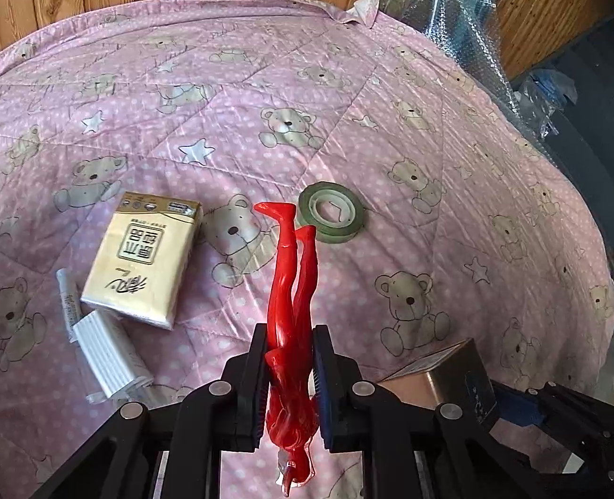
> Estimate the distance between the camera and pixel x=221, y=166. Answer in a sentence.
As far as I can tell, pixel x=221, y=166 is 8.3 in from the camera.
> Give me the range from the camera to pixel x=329, y=460. Answer in a sentence.
From the viewpoint of this photo, pixel x=329, y=460 is 5.2 in away.
> distance from camera to pixel x=443, y=470? Answer in a sentence.
Along the camera's viewing axis, pixel x=443, y=470 is 2.0 in out.
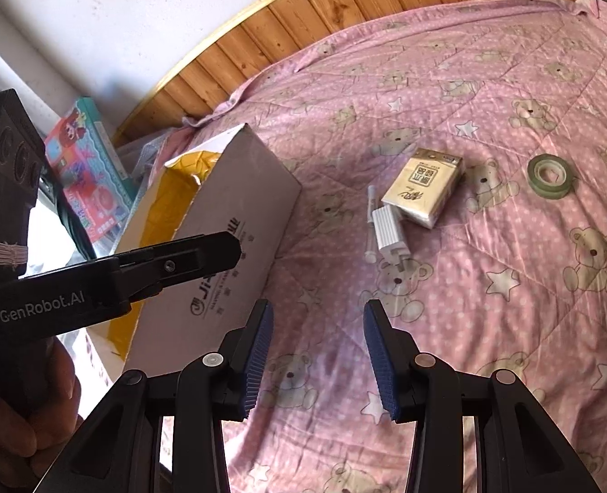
> Estimate the distance between the camera and pixel x=371, y=391. Answer in a sentence.
As far as I can tell, pixel x=371, y=391 is 7.6 in from the camera.
> Give me the range from the camera to pixel x=354, y=82. Answer in a sentence.
From the viewpoint of this photo, pixel x=354, y=82 is 17.8 in away.
> distance from camera to pixel x=91, y=160? Answer in a sentence.
Along the camera's viewing axis, pixel x=91, y=160 is 29.1 in out.
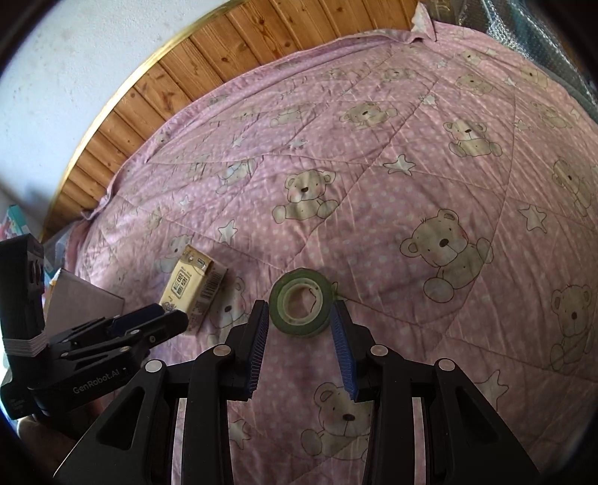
> Estimate the distance between the camera and pixel x=281, y=252. Answer in a sentence.
As far as I can tell, pixel x=281, y=252 is 7.4 in from the camera.
> Give me the range from the camera to pixel x=265, y=72. Answer in a sentence.
From the viewpoint of this photo, pixel x=265, y=72 is 15.4 in away.
> distance from camera to pixel x=287, y=126? Answer in a sentence.
Along the camera's viewing axis, pixel x=287, y=126 is 11.0 in out.
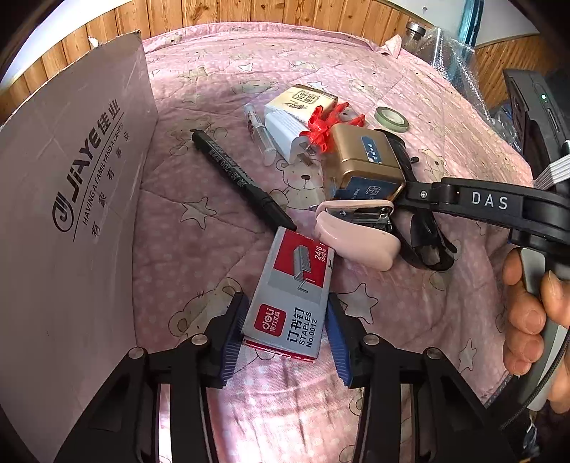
> Estimate the distance between the camera and pixel x=180, y=272. Answer in a sentence.
As far as I can tell, pixel x=180, y=272 is 5.0 in from the camera.
> Give me the range from the camera to pixel x=343, y=412. Answer in a sentence.
From the viewpoint of this photo, pixel x=343, y=412 is 3.8 in away.
> distance from camera to pixel x=245, y=362? Answer in a sentence.
Along the camera's viewing axis, pixel x=245, y=362 is 4.3 in out.
